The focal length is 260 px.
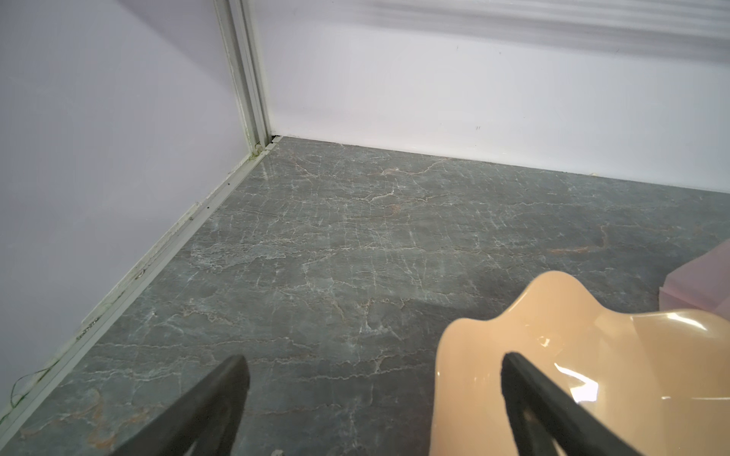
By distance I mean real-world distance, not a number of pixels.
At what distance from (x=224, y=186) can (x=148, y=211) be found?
4.43 inches

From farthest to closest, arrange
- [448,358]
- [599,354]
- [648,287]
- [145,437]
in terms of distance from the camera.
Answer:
[648,287] > [599,354] > [448,358] > [145,437]

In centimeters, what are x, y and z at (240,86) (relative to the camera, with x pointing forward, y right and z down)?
(42.6, -21.5, -21.4)

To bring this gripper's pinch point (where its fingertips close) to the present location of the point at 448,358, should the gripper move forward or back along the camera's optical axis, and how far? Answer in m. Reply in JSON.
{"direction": "forward", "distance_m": 0.049}

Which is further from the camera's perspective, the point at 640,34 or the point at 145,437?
the point at 640,34

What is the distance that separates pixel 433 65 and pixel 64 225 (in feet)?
1.54

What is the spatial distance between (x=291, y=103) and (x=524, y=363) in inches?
19.35

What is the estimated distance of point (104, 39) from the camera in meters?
0.24

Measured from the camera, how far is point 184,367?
0.628 ft

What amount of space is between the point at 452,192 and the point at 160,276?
359mm

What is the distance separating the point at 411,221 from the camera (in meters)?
0.32

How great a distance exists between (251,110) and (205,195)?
6.81 inches

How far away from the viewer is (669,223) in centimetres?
35.1

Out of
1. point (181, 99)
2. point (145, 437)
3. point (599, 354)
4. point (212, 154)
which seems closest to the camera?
point (145, 437)

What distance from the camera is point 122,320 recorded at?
215 millimetres

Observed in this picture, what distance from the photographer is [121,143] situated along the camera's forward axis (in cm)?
26.3

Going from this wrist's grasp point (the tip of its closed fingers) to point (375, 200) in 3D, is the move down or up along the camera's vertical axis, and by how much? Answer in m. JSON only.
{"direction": "up", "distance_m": 0.081}

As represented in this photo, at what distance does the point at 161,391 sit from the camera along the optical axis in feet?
0.59

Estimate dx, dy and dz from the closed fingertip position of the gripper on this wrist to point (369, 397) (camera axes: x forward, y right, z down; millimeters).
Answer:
(88, 1, 64)

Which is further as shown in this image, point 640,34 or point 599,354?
point 640,34

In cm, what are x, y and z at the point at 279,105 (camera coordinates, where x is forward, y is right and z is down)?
(46.6, -16.3, -20.3)

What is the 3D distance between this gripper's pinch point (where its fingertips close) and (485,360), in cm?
10.3

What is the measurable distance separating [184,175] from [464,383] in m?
0.39

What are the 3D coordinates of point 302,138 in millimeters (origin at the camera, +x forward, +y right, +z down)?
(471, -123, -147)

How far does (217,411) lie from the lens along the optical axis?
76 mm

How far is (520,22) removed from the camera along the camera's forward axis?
1.180 feet

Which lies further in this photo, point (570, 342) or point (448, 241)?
point (448, 241)
